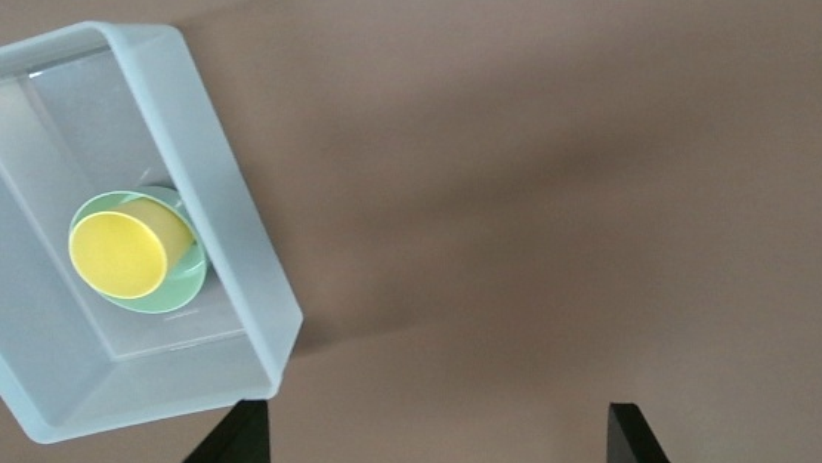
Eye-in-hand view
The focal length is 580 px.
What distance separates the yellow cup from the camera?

Approximately 45.6cm.

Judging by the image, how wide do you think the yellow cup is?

Approximately 8.6cm.

